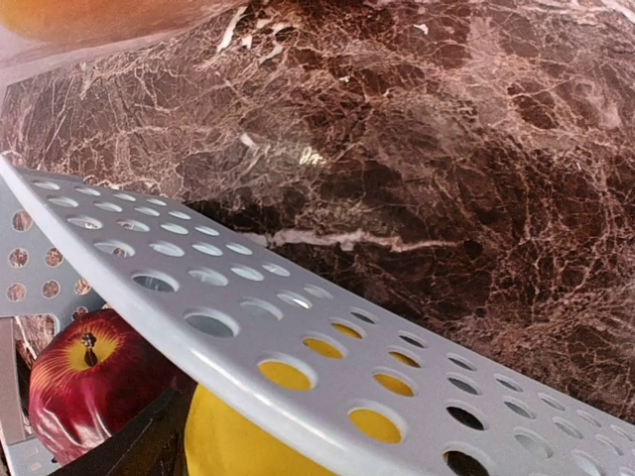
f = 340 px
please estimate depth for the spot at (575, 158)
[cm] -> 8.4 centimeters
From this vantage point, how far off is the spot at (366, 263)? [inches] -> 4.5 inches
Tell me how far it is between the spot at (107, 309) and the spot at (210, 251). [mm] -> 67 millimeters
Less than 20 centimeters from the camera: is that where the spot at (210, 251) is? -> yep
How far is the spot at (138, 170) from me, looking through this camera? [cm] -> 16.2 centimeters
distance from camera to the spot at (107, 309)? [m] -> 0.118 meters
